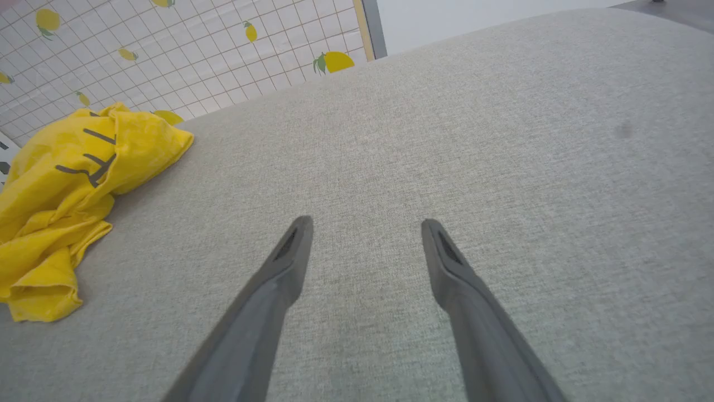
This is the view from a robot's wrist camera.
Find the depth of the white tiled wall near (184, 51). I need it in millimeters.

About 739 millimeters.

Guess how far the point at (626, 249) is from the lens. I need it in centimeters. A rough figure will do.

The camera is 11 centimeters from the point at (626, 249).

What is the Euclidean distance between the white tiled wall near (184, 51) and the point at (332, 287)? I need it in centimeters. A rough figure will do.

My estimate is 89 centimeters.

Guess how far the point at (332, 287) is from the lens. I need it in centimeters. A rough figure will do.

It's roughly 13 centimeters from the lens.

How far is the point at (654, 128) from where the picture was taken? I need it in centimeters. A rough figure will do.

Depth: 15 centimeters.

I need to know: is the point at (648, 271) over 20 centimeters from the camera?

nope

